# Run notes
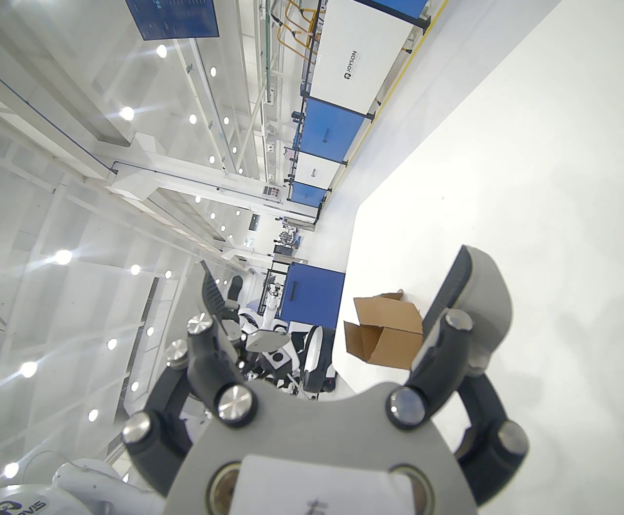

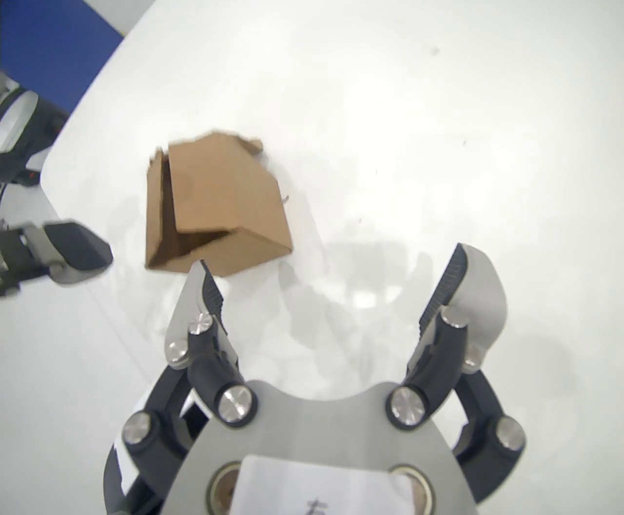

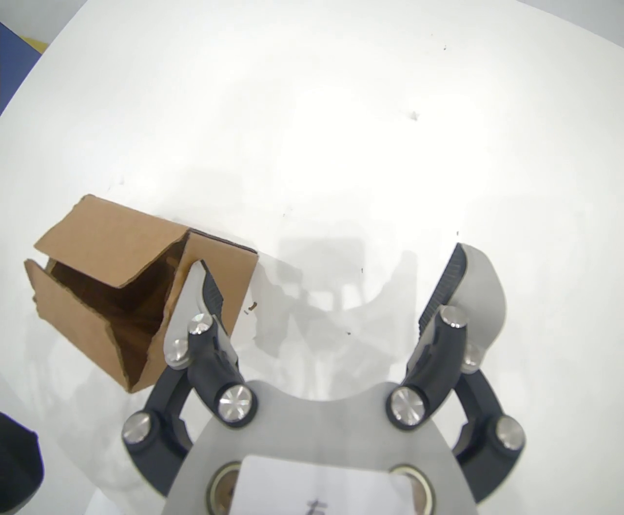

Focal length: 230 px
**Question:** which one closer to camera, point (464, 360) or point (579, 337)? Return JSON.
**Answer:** {"result": "point (464, 360)"}

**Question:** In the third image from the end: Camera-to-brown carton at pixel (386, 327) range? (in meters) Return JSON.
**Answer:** {"result_m": 0.36}

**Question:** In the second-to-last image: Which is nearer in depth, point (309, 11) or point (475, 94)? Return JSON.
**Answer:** {"result": "point (475, 94)"}

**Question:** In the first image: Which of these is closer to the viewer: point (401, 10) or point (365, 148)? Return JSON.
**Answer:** {"result": "point (401, 10)"}

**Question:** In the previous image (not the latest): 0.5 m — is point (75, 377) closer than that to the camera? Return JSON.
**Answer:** {"result": true}

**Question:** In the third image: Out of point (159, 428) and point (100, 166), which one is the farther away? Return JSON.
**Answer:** {"result": "point (100, 166)"}

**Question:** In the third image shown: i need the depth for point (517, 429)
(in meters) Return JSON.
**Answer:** {"result_m": 0.06}

